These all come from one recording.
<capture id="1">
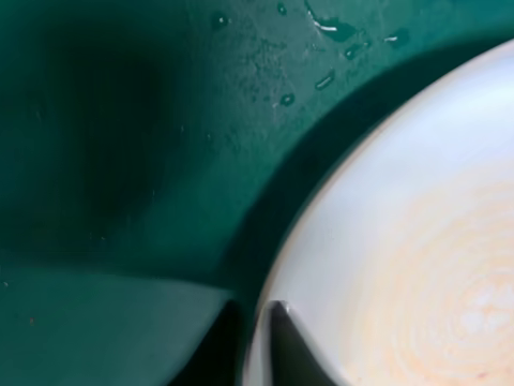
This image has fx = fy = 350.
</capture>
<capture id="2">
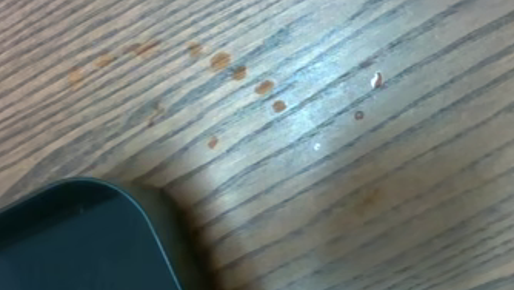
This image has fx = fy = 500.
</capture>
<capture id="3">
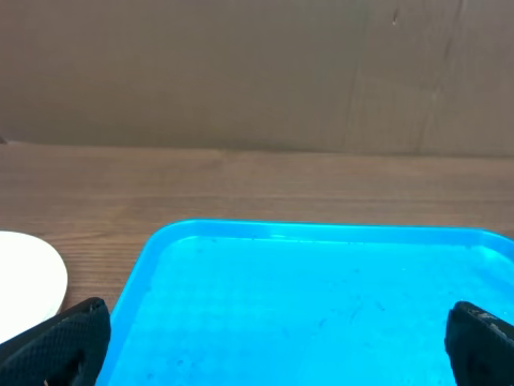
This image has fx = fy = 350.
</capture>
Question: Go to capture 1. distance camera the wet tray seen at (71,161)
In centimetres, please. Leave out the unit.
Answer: 8.6

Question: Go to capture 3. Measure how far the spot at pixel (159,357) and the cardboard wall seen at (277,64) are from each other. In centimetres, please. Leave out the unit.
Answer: 44.8

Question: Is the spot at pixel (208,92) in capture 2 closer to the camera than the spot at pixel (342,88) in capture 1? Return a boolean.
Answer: False

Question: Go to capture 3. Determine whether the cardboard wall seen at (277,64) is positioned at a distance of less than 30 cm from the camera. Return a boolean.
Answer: False

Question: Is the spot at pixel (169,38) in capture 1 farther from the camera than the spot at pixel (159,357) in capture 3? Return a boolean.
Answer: False

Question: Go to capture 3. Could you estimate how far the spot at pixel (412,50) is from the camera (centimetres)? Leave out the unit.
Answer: 53.0

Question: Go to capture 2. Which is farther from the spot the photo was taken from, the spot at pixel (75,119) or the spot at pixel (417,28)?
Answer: spot at pixel (75,119)

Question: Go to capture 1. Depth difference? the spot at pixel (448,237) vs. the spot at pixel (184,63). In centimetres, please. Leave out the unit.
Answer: 2.4

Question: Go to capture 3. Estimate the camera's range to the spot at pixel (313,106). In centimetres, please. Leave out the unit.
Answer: 58.4

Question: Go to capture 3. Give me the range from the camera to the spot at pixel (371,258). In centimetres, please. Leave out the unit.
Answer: 36.3

